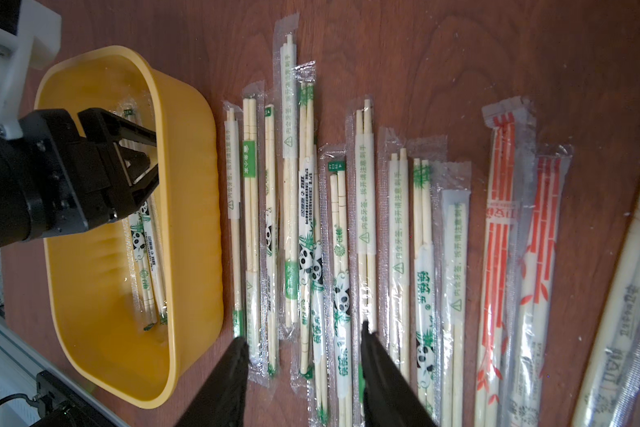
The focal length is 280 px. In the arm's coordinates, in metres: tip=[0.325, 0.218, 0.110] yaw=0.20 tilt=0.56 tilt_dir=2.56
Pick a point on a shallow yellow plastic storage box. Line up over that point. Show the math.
Shallow yellow plastic storage box: at (133, 361)
Going straight down, the gripper lands at: (370, 270)
Gap right in the image ≈ -0.201 m
Gap up in the image ≈ -0.098 m
Image right, in the arm's axes = (cos(yaw), sin(yaw)) = (cos(0.20), sin(0.20)) = (0.980, 0.199)
Image up, in the arm's axes = (-sin(yaw), cos(yaw)) = (-0.199, 0.980)
Move = gap right × image right + gap up × image up = -0.201 × (0.980, 0.199) + (-0.098) × (-0.199, 0.980) = (-0.177, -0.136) m
Goal = tip + move = (0.325, 0.218) + (-0.177, -0.136) = (0.148, 0.082) m
Distance to move = √((-0.177)² + (-0.136)²) = 0.223 m
Lined up before moving (within 0.02 m)? 0.223 ≥ 0.02, so no
